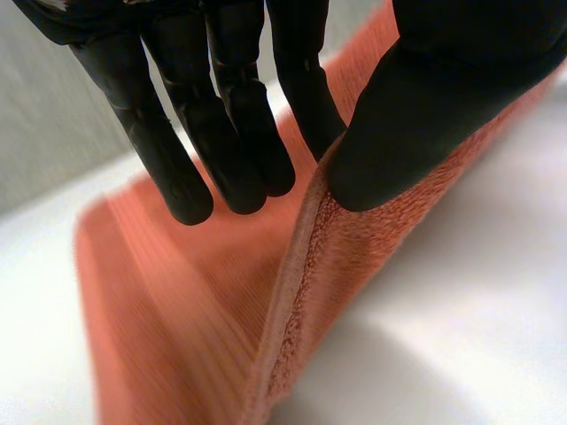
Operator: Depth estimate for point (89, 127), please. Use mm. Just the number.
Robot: 591
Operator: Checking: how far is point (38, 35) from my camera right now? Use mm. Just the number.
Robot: 523
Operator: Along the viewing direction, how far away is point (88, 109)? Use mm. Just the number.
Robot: 583
